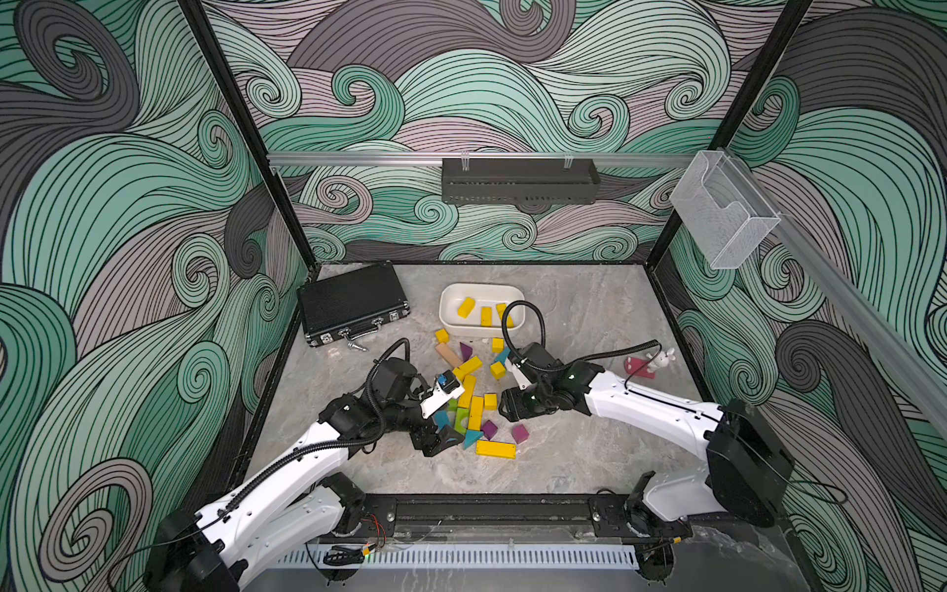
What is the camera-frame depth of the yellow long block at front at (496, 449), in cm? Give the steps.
Edges: (476, 447), (516, 451)
Actual size ≈ 9.5 cm
Size in the image = sqrt((516 - 476)^2 + (451 - 447)^2) = 40 px
Focal length ≈ 360 px
Depth = focal length * actual size / size in the image = 360 * 9.5 / 40 = 85.5 cm
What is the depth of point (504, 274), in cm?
121.2
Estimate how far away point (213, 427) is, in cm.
80.1
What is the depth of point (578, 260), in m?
1.27
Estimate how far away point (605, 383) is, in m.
0.57
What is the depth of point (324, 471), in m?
0.51
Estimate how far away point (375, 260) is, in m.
1.27
